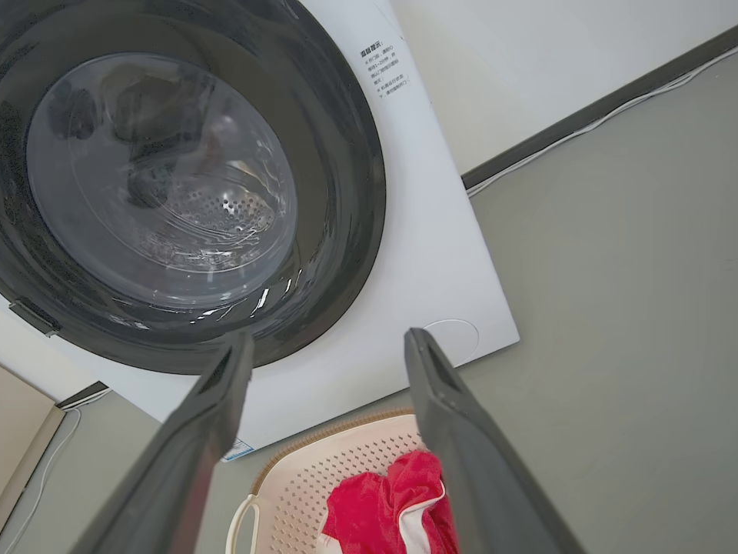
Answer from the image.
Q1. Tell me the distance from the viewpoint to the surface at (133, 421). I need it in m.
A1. 1.133

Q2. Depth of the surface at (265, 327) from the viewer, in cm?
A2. 52.4

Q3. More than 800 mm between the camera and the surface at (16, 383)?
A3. Yep

